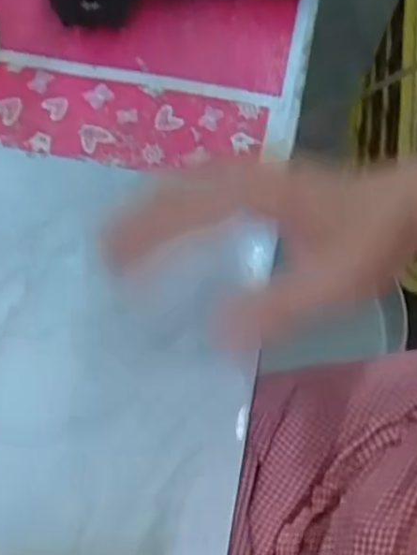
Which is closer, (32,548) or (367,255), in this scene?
(367,255)

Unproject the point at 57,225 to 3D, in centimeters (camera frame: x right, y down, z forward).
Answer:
(-9.4, -3.2, 41.5)

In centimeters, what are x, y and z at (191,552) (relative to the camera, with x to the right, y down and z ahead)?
(-0.9, 14.6, 34.6)

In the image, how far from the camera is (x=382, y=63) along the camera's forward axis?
1157mm

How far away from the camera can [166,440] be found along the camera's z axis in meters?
0.36

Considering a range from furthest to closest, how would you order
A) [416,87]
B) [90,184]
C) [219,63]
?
[416,87]
[219,63]
[90,184]

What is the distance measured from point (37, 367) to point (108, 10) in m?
0.26

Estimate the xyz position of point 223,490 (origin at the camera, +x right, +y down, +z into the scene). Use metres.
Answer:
(0.008, 0.116, 0.356)

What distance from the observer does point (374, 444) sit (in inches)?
16.87

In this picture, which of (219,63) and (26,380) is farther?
(219,63)

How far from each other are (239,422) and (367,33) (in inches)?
37.94

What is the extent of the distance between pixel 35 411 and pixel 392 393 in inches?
9.31

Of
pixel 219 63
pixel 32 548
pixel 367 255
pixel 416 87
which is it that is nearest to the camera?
pixel 367 255

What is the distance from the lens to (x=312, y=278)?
30.0 centimetres

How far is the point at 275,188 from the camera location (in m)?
0.35

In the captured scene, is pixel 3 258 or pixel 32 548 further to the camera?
pixel 3 258

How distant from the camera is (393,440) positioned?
0.43 meters

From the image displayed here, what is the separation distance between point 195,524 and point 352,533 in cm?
10.0

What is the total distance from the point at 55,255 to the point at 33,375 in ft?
0.25

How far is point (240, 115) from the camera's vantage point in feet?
1.57

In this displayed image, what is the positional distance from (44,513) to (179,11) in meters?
0.37

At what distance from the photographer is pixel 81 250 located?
41.0 cm

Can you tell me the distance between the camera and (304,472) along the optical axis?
43.6cm
